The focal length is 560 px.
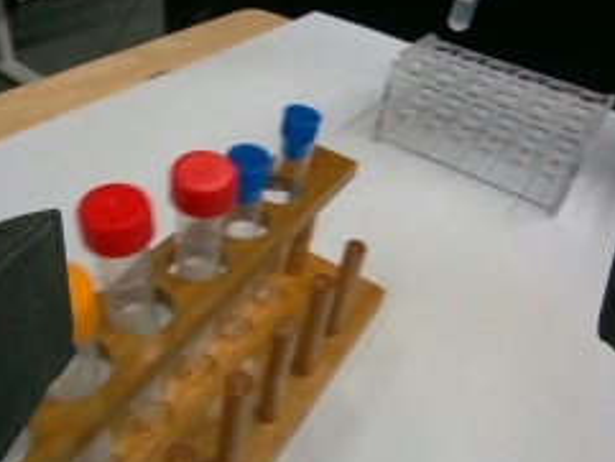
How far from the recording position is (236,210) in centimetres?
20.4

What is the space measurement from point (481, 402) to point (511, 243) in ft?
0.458

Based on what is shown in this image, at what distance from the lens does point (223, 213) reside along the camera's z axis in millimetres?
175

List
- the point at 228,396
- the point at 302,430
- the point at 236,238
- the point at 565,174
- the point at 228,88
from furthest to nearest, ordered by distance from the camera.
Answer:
1. the point at 228,88
2. the point at 565,174
3. the point at 302,430
4. the point at 236,238
5. the point at 228,396

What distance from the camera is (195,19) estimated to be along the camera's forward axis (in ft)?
5.181

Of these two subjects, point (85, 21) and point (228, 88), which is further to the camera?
point (85, 21)

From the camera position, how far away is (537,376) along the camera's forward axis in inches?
11.76

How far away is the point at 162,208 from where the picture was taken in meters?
0.360

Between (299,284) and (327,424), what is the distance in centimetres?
7.7

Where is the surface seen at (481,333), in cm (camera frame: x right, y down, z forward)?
(9.7, 5.7, 31.6)

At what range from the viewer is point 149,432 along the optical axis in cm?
22.5

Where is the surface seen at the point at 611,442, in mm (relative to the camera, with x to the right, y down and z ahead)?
(145, 101, 274)

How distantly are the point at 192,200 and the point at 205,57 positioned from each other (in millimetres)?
474

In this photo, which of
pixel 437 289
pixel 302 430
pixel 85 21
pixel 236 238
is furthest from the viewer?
pixel 85 21

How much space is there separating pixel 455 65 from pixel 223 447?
1.098 ft

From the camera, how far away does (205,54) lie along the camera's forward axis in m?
0.601

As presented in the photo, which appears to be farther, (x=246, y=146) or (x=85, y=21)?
(x=85, y=21)

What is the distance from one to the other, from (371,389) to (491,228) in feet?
0.563

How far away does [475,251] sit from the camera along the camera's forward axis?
373 mm

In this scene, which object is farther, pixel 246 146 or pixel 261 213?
pixel 261 213

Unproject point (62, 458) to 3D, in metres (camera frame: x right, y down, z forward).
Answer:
(-0.066, 0.061, 0.147)

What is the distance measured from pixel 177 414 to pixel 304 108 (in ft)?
0.457

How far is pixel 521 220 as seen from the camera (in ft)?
1.333
